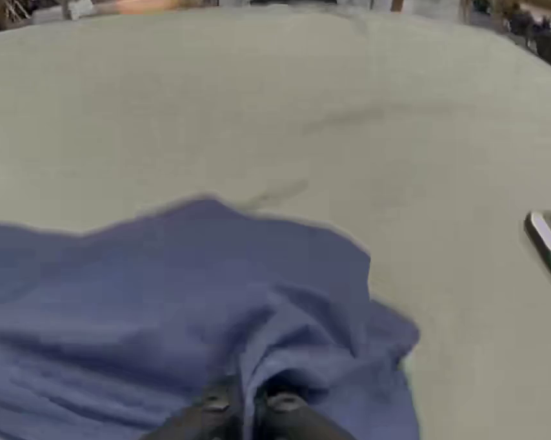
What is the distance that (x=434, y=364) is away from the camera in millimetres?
180

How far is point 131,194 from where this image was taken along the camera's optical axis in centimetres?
27.1

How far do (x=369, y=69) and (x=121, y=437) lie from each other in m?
0.524

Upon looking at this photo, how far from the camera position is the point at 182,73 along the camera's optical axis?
0.468m

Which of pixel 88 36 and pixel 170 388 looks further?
pixel 88 36

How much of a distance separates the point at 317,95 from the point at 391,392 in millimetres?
348

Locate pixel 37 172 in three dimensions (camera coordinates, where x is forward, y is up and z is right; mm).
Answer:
(291, 45, -221)

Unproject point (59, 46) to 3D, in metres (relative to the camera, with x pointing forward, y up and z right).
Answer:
(0.650, 0.385, -0.467)

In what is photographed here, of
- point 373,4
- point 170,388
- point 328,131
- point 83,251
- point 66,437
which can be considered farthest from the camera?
point 373,4

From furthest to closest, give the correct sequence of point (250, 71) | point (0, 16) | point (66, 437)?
point (0, 16) > point (250, 71) > point (66, 437)

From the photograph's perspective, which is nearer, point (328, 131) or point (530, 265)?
point (530, 265)

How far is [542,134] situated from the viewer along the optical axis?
15.75 inches

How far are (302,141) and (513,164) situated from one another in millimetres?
226

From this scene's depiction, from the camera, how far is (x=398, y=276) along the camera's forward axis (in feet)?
0.738

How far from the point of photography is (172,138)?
336 millimetres

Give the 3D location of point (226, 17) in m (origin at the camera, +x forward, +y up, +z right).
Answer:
(0.771, 0.475, -0.109)

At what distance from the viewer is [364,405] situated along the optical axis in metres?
0.136

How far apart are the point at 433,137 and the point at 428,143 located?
1.9 cm

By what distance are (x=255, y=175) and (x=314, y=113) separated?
130mm

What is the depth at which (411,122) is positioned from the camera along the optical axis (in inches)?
14.88

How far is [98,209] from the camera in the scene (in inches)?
10.08

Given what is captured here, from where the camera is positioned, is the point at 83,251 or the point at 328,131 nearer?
the point at 83,251

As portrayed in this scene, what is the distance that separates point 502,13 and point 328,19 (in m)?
5.290
